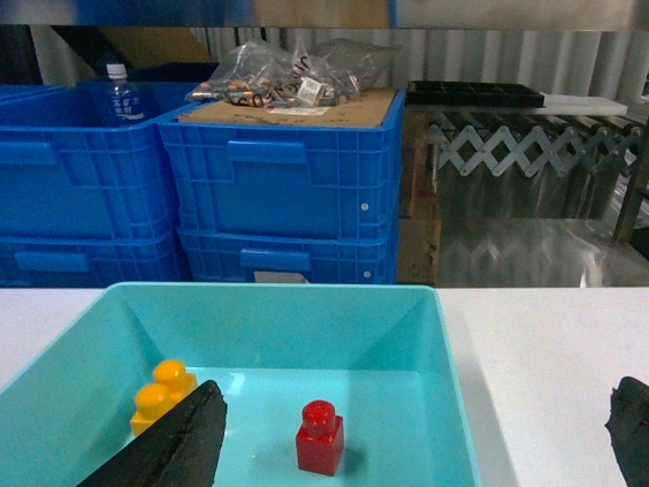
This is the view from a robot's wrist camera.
Sideways move to line up with the red block seen at (320, 438), please. Tell me briefly. Answer: Something like 4.9 cm to the left.
Is the yellow-orange two-stud brick seen at (165, 389) leftwards compared to the claw? Yes or no? Answer: Yes.
Tell me whether the red block seen at (320, 438) is above or below the gripper axis in the wrist view, and how far. Answer in a sentence. Answer: I'd say 21.4 cm down.
